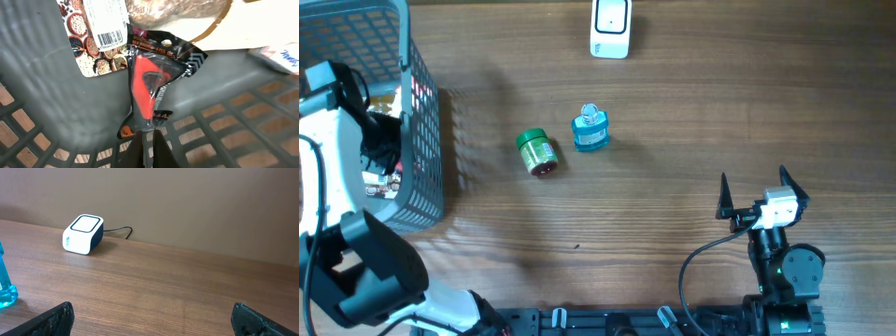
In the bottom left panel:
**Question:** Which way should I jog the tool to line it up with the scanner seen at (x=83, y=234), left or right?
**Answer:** Going by the photo, left.

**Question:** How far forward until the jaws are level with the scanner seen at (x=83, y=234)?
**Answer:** 377 millimetres more.

